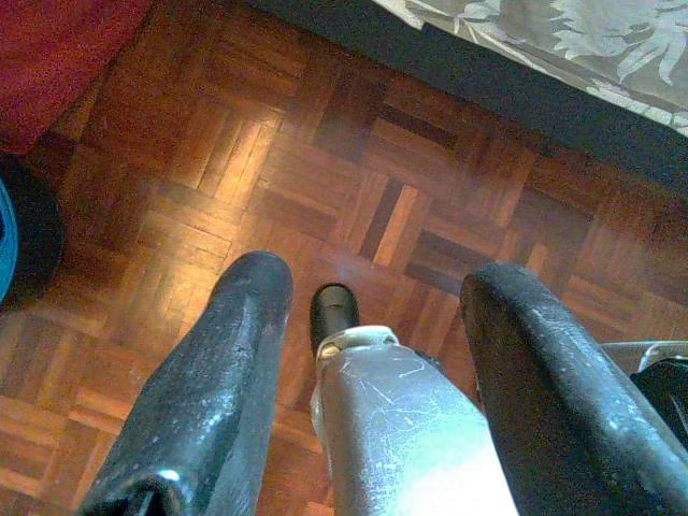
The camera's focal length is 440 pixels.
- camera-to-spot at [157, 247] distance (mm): 645
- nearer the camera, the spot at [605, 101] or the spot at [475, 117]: spot at [605, 101]
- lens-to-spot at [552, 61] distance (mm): 447
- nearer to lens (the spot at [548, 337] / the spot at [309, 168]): spot at [548, 337]
